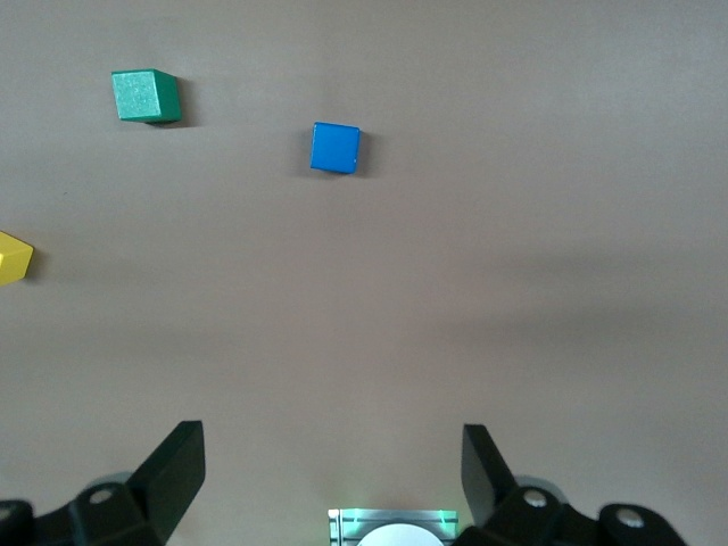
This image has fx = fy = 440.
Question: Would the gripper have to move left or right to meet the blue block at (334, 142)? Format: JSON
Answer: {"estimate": "left"}

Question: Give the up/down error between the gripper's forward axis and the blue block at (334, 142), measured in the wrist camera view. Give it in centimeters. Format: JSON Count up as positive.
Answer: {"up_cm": 16.6}

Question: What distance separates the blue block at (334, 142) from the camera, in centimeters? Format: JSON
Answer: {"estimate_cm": 48.0}

